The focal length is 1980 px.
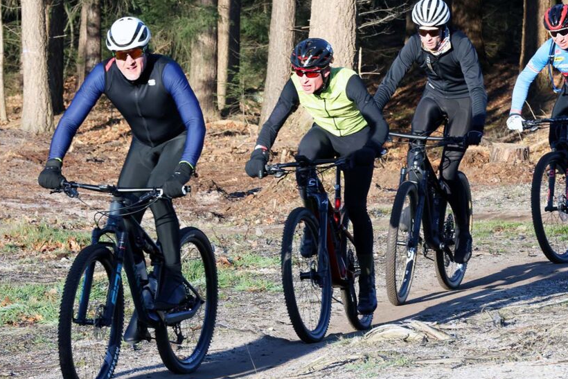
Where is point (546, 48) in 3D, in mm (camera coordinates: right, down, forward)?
(2542, -1370, 19182)

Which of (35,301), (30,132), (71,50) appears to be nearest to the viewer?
(35,301)

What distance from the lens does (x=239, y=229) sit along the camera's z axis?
2705 centimetres

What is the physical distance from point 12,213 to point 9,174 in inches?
280

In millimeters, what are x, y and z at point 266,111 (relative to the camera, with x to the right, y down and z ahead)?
(-370, -1625, 41473)

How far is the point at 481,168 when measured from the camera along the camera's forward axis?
120ft

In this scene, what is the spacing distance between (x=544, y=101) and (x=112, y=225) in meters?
40.1

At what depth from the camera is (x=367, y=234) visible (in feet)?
49.6

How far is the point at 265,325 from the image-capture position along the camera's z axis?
15.9 m

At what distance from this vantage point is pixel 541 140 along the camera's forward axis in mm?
40956

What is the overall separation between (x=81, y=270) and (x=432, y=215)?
6.59 meters

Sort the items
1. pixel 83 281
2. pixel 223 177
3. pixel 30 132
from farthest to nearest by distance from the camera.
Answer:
1. pixel 30 132
2. pixel 223 177
3. pixel 83 281

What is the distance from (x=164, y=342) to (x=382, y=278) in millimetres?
7220

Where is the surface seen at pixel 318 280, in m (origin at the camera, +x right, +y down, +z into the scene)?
(0.25, 0.66, 14.33)

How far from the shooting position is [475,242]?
2329 cm

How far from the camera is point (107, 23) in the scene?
59.6 metres

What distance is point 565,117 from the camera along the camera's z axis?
19.1 metres

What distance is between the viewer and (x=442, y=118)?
57.7 feet

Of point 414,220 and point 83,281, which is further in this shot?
point 414,220

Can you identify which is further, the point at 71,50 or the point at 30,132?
the point at 71,50

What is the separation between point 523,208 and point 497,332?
1555cm

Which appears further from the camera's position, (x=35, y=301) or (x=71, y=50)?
(x=71, y=50)

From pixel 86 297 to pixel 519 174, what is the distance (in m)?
25.0
